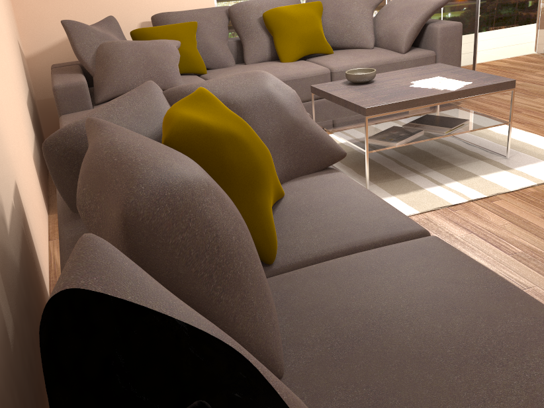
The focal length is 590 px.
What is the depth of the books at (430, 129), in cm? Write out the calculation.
Opposite edges: (403, 125), (451, 131)
Actual size ≈ 33.6 cm
Size in pixels = √((451 - 403)² + (131 - 125)²) = 48 px
Distance from the camera = focal length · actual size / size in pixels = 590 · 33.6 / 48 = 413.0 cm
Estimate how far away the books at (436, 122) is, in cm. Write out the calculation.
Opposite edges: (405, 125), (468, 120)
Actual size ≈ 44.5 cm
Size in pixels = √((468 - 405)² + (125 - 120)²) = 63 px
Distance from the camera = focal length · actual size / size in pixels = 590 · 44.5 / 63 = 416.7 cm
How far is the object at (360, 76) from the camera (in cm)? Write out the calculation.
Opposite edges: (345, 75), (375, 75)
Actual size ≈ 22.2 cm
Size in pixels = 375 - 345 = 30 px
Distance from the camera = focal length · actual size / size in pixels = 590 · 22.2 / 30 = 436.6 cm
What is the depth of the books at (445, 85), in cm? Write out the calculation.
Opposite edges: (411, 84), (471, 84)
Actual size ≈ 40.8 cm
Size in pixels = 471 - 411 = 60 px
Distance from the camera = focal length · actual size / size in pixels = 590 · 40.8 / 60 = 401.2 cm
